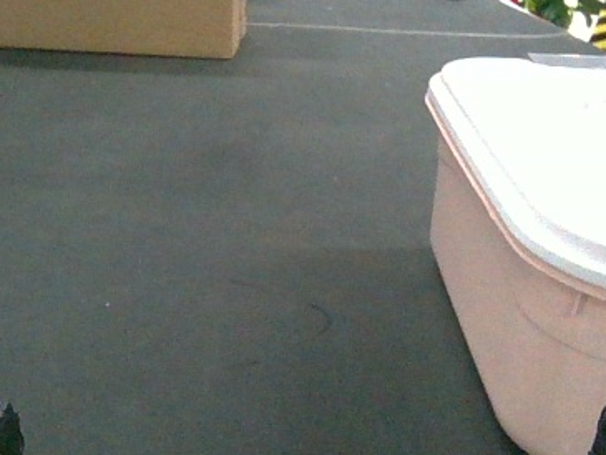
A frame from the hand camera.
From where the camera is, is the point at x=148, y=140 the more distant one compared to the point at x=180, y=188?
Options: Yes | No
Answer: Yes
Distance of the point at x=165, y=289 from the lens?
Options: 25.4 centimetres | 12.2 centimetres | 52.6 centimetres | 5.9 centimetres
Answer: 52.6 centimetres
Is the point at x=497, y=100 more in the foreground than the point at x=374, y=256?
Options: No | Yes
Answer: Yes
